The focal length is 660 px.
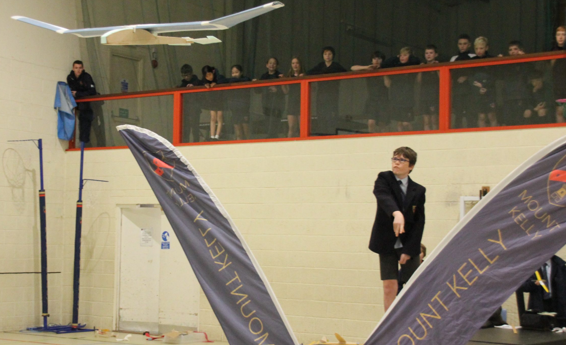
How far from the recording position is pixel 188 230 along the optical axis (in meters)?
3.78

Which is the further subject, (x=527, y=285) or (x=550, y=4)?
(x=550, y=4)

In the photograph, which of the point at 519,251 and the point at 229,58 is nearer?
the point at 519,251

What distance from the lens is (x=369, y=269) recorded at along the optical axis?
7353 millimetres

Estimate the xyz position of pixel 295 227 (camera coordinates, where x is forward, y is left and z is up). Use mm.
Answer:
(7869, -153, -664)

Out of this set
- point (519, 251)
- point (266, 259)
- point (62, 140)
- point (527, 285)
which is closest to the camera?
point (519, 251)

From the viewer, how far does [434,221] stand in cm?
709

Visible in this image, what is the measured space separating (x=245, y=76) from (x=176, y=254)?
285cm

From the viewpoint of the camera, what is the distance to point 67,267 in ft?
31.2

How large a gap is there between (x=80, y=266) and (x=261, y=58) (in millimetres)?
4037

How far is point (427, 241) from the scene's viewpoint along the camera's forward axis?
7109 mm

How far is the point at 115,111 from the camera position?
9.34 metres

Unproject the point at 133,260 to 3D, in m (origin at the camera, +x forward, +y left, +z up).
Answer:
(9.11, 2.09, -1.23)

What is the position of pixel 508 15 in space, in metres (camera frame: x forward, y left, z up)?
(8.79, -3.01, 2.09)

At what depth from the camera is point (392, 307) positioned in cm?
340

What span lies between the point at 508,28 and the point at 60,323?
7.46 meters

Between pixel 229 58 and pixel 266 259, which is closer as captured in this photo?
pixel 266 259

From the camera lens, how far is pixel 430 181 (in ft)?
23.4

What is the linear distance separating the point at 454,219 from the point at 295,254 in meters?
1.94

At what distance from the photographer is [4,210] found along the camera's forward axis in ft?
29.4

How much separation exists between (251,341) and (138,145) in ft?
4.45

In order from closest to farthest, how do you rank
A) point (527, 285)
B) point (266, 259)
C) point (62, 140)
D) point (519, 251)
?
point (519, 251)
point (527, 285)
point (266, 259)
point (62, 140)

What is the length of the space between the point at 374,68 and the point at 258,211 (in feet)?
7.33
